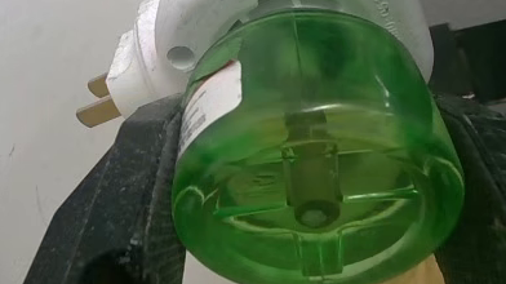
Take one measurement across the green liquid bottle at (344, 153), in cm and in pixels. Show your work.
Real size ≈ 3.7 cm
Edge pixels: (180, 144), (457, 160)
Apparent size = sqrt((457 - 180)^2 + (160 - 144)^2) = 277 px
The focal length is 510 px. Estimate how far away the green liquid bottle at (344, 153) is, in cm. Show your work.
Distance from the camera = focal length * real size / apparent size = 510 * 3.7 / 277 = 6.8 cm
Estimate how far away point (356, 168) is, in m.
0.07
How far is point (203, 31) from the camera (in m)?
0.09
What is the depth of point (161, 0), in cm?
9.5
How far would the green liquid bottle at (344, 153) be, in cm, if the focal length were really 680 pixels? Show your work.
Distance from the camera = focal length * real size / apparent size = 680 * 3.7 / 277 = 9.1 cm
